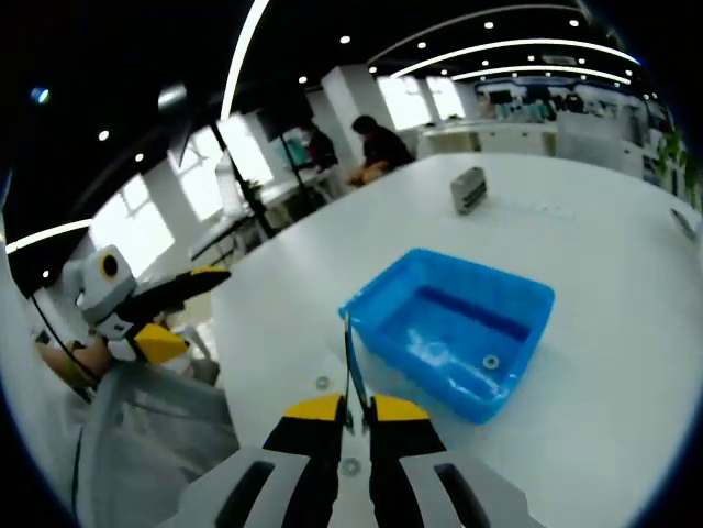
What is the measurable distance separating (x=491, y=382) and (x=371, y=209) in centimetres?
52.8

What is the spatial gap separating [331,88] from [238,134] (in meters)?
1.750

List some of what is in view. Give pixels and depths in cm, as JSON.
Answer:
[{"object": "washer", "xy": [489, 361], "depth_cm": 17.2}]

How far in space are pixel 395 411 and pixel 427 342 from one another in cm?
14.7

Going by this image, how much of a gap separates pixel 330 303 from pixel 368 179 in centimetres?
181.0

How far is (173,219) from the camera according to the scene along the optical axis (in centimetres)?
284.7

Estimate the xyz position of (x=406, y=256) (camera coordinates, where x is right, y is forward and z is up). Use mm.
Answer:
(59, 259, 27)

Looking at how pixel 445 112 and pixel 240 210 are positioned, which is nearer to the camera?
pixel 240 210

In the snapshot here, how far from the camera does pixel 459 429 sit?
0.139 meters

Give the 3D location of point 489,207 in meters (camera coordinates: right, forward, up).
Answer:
(0.272, 0.396, 0.148)

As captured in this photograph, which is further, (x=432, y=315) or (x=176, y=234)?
(x=176, y=234)

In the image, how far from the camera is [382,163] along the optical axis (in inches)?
71.86

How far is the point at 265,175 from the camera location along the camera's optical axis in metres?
3.564

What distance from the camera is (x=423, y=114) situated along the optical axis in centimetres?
415.4

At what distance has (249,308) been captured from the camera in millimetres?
407

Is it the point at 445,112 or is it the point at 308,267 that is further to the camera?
the point at 445,112

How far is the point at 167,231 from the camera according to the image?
283.4 cm

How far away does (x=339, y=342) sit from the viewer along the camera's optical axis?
0.263m
